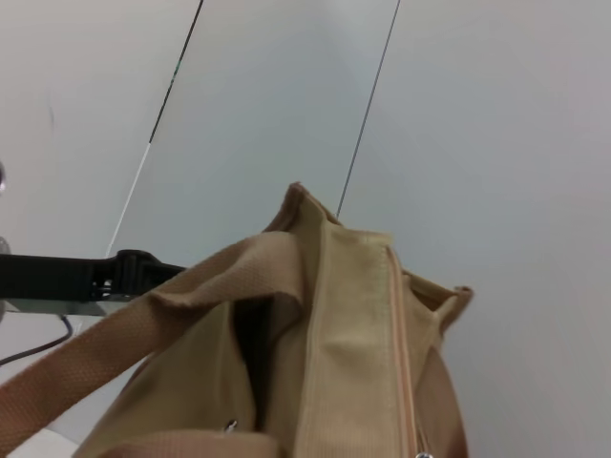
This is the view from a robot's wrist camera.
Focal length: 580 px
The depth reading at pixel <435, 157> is 27.9 in.
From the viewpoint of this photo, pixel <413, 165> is 28.3 in away.
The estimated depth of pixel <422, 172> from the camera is 28.0 in.
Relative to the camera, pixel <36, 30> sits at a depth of 31.9 in.
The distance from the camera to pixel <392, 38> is 31.9 in.
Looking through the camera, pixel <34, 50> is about 31.9 in away.
